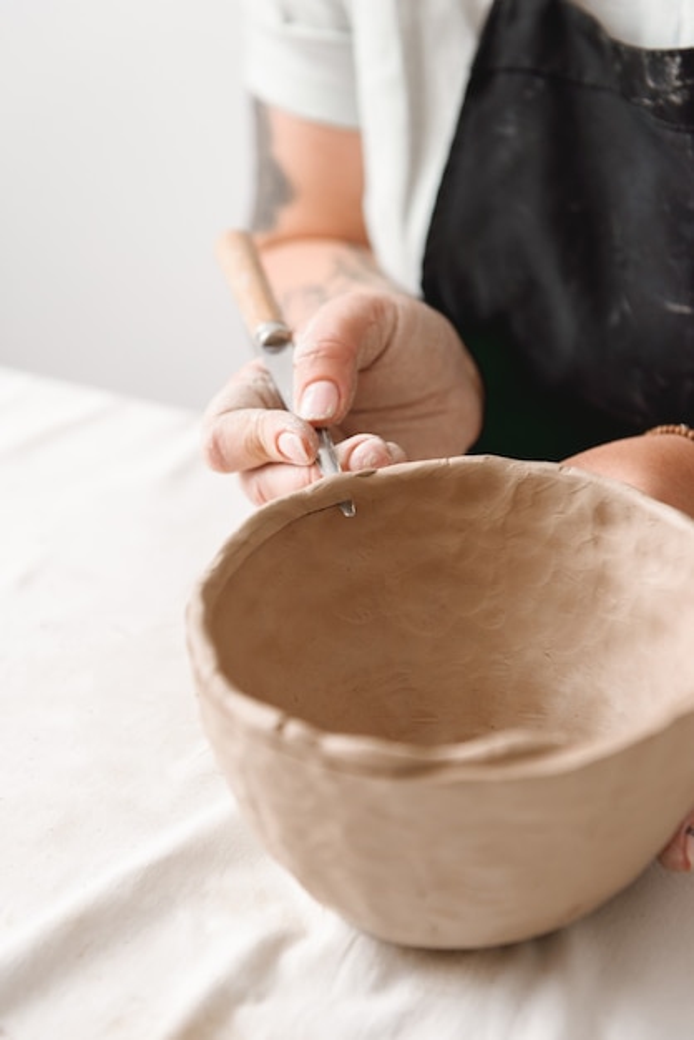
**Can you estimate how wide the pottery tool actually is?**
0.015 m

